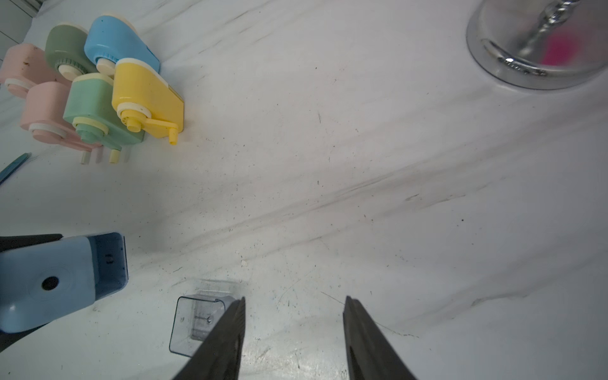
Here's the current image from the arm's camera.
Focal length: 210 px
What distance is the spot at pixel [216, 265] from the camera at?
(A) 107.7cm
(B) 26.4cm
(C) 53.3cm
B
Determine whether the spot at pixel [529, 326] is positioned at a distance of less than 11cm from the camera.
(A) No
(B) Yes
A
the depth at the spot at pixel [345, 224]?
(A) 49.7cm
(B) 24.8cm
B
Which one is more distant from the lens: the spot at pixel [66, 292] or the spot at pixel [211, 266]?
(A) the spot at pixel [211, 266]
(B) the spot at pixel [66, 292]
A
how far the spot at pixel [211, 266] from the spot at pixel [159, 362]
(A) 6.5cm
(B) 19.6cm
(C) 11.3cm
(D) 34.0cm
C
